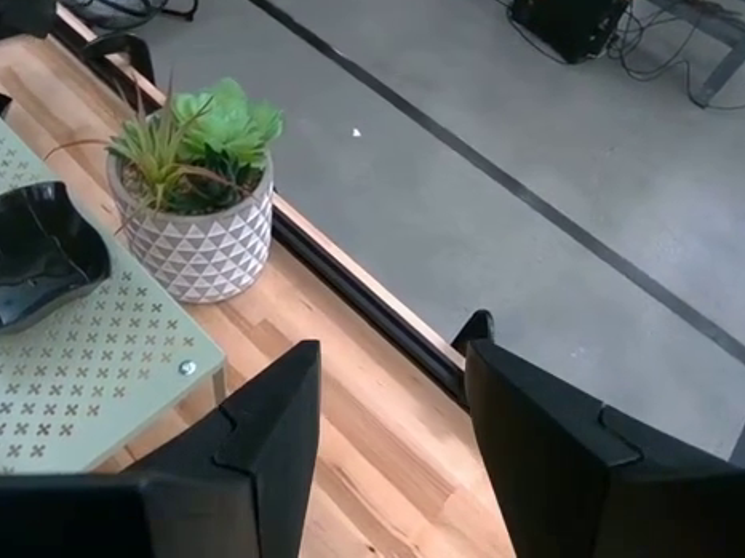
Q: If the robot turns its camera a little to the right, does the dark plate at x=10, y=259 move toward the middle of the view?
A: no
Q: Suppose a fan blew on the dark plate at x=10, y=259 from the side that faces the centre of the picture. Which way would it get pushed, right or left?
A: left
